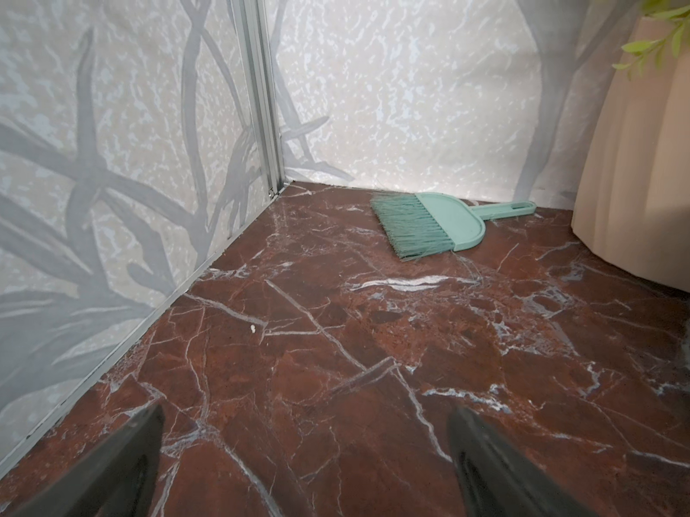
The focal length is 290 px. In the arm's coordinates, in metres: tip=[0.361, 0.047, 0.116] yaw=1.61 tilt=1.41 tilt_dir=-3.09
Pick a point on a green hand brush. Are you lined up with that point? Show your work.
Green hand brush: pixel (423, 225)
Spot straight below the gripper: below the image
Error right in the image ≈ 0.142 m
Error up in the image ≈ 0.260 m
Image right, in the arm's axes = (cos(yaw), sin(yaw)) = (cos(1.61), sin(1.61)) = (-0.039, 0.999)
Image up, in the arm's axes = (-sin(yaw), cos(yaw)) = (-0.999, -0.039)
Move = error right × image right + error up × image up = 0.142 × (-0.039, 0.999) + 0.260 × (-0.999, -0.039) = (-0.265, 0.132) m
New position = tip + move = (0.361, 0.047) + (-0.265, 0.132) = (0.096, 0.179) m
Length of the move = √((-0.265)² + 0.132²) = 0.296 m
Lined up (within 0.02 m)? 0.296 ≥ 0.02, so no
